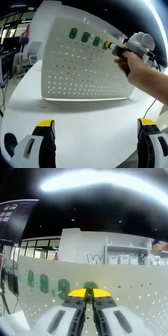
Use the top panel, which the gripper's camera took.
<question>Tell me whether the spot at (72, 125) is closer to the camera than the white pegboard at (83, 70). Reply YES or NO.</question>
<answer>YES</answer>
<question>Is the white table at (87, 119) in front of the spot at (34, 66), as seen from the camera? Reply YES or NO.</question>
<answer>YES</answer>
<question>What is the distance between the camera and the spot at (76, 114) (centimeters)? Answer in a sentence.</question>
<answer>The estimated depth of the spot at (76, 114) from the camera is 32.2 centimeters.</answer>
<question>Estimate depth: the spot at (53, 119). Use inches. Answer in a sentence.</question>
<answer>The spot at (53, 119) has a depth from the camera of 10.3 inches.</answer>
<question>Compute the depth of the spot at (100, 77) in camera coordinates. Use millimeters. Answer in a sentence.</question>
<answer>The depth of the spot at (100, 77) is 382 millimeters.</answer>
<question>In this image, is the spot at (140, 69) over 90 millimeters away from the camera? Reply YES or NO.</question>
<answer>YES</answer>
